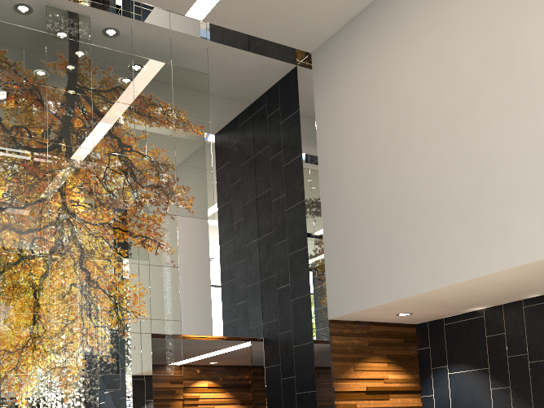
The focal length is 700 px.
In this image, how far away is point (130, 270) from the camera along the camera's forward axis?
7077 millimetres

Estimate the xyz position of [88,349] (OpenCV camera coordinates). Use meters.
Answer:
(-1.76, 1.38, 6.58)

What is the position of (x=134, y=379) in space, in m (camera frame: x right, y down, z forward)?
(-1.55, 1.94, 7.67)

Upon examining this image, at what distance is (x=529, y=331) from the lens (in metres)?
6.99

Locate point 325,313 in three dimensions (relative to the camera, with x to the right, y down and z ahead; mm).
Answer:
(595, 1206, 7743)

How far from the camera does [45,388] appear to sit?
246 inches

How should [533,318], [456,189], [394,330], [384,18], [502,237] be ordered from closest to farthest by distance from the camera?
[502,237]
[456,189]
[533,318]
[384,18]
[394,330]

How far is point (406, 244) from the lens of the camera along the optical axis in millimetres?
6821

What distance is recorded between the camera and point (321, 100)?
8.40 metres

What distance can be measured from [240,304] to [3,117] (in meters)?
3.48

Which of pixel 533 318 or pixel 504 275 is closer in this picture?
pixel 504 275

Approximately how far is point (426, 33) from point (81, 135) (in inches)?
136

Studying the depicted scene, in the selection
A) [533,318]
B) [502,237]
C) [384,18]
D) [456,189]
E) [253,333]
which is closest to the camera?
[502,237]

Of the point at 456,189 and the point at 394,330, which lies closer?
the point at 456,189

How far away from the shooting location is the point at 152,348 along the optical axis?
6.93m

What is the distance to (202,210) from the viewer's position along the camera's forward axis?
7.76 metres

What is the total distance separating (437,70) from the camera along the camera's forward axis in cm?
686

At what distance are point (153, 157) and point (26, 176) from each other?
1372 mm

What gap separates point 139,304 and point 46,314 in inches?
37.1

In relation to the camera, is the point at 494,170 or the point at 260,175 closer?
the point at 494,170

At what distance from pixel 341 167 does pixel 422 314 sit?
6.02 ft

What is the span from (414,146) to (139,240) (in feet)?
9.40

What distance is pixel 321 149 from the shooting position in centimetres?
826
